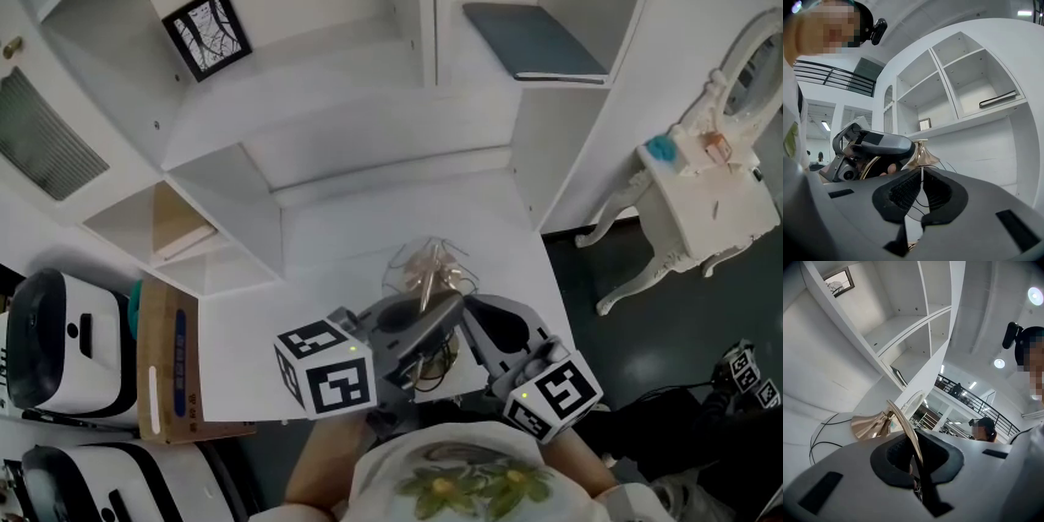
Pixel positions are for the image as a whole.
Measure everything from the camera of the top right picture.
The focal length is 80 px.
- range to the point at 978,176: 14 inches
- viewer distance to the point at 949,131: 19 inches
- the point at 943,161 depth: 21 inches
